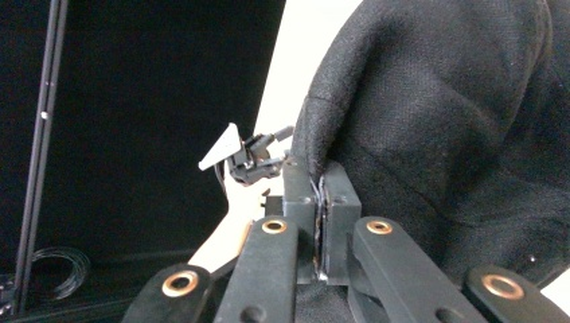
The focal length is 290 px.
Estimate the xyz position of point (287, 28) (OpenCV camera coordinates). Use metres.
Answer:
(0.008, -0.310, 0.677)

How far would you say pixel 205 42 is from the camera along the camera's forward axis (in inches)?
43.59

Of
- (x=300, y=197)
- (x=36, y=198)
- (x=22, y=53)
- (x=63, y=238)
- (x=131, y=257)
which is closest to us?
(x=300, y=197)

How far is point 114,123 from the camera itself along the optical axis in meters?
1.041

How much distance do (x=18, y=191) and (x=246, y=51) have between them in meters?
0.945

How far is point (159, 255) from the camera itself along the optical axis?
4.476 ft

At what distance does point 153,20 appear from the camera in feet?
3.243

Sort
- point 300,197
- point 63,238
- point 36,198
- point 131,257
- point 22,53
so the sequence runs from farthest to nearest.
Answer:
point 131,257
point 63,238
point 36,198
point 22,53
point 300,197

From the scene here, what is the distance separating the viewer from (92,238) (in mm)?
1162

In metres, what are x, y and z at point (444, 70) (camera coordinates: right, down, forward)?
(0.066, -0.038, 0.119)

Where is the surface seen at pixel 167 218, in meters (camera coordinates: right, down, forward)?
(-0.525, 0.254, 1.313)

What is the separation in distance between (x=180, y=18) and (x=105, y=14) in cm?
23.4

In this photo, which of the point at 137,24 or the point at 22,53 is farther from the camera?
the point at 137,24

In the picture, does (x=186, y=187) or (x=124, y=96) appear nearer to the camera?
(x=124, y=96)

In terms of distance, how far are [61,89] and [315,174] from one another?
110.8cm

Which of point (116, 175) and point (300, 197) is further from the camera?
point (116, 175)

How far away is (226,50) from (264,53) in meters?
0.176

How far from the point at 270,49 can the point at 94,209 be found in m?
0.969

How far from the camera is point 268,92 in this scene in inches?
28.55

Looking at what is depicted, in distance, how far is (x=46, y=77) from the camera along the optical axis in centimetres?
85.3

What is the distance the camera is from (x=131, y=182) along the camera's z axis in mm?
1157

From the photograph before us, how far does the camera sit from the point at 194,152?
1.258 meters

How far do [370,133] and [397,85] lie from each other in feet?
0.075
